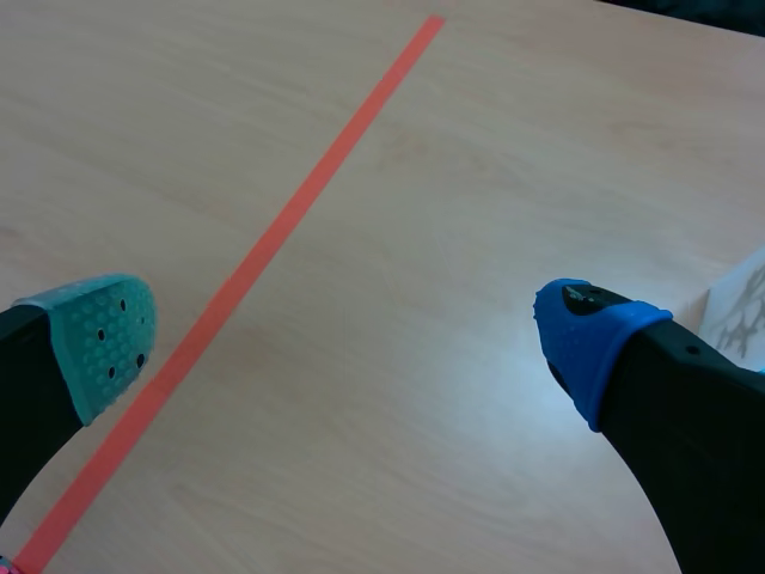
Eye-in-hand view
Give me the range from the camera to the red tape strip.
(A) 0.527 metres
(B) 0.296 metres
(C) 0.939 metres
(B)
